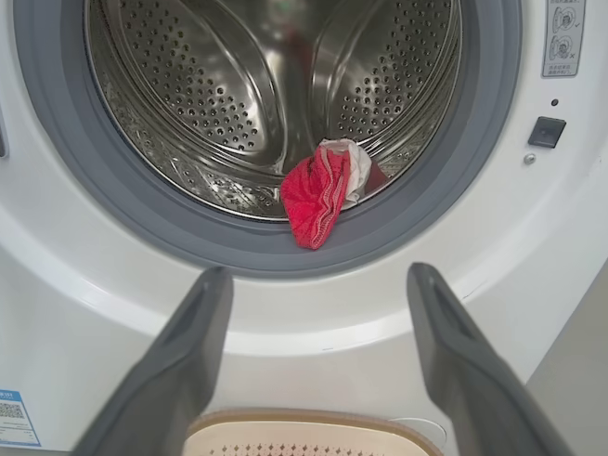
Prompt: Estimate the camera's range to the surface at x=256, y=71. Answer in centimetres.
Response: 64.7

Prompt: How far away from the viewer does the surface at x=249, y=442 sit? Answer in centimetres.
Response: 46.5

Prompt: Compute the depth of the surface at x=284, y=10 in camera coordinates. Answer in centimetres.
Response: 60.1

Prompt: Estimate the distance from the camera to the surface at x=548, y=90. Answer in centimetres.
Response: 29.9

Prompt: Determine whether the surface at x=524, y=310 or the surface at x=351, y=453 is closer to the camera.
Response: surface at x=524, y=310

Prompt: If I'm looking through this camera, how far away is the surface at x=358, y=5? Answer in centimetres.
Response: 57.6

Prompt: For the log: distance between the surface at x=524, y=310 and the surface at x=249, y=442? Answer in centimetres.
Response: 29.6

